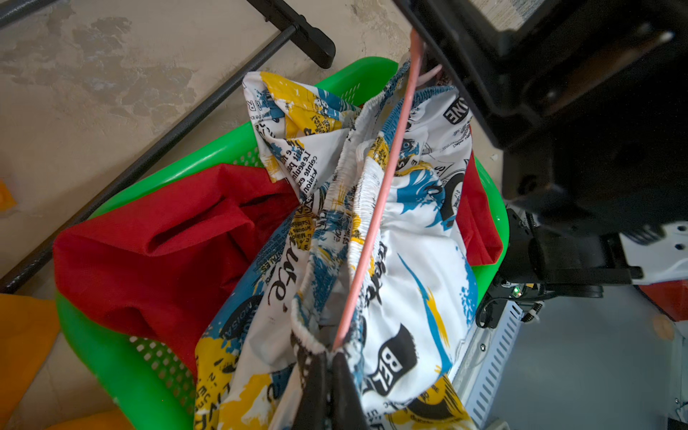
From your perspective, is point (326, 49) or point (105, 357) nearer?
point (105, 357)

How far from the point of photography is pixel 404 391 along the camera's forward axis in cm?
11.8

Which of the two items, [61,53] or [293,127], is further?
[61,53]

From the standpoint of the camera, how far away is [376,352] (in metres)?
0.116

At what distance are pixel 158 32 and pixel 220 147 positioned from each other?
193 mm

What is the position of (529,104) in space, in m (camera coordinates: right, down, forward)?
(0.063, -0.031, 0.077)

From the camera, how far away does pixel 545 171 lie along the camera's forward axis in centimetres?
7.7

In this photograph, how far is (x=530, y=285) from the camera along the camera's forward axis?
0.345 m

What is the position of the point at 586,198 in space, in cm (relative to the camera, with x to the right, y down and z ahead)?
(7.9, -0.3, 7.4)

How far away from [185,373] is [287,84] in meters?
0.210

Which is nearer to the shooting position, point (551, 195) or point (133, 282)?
point (551, 195)

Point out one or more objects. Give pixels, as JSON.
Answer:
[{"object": "pink hanger", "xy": [375, 223]}]

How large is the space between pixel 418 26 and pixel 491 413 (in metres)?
0.437

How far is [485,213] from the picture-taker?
24.9 cm

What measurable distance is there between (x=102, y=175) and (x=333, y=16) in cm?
35.0

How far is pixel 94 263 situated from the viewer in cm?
14.0

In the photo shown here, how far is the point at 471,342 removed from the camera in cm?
33.4

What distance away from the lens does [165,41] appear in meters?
0.272
